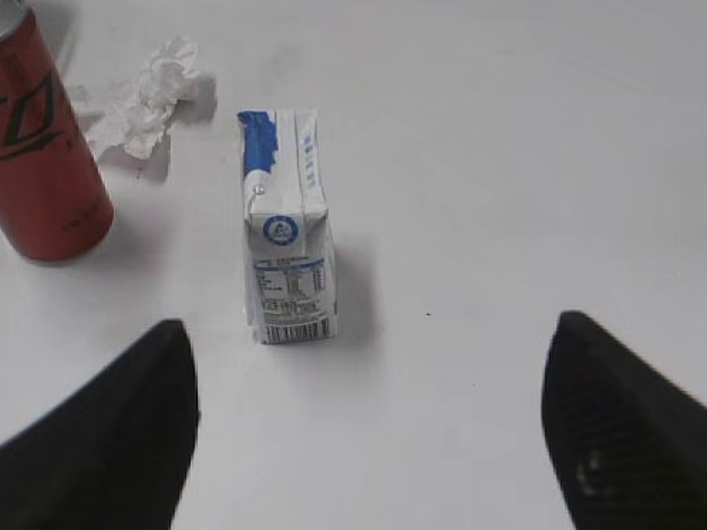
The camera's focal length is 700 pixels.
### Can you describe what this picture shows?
A white-and-blue drink carton stands on a pale surface near a red can and a crumpled white tissue, with two dark, blurry gripper fingers at the bottom corners.

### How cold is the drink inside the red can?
The photo can't show the temperature of the drink, so I can't tell.

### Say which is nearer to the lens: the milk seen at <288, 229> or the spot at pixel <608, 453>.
The spot at pixel <608, 453>

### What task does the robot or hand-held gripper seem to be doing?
Possibly clearing items off a table

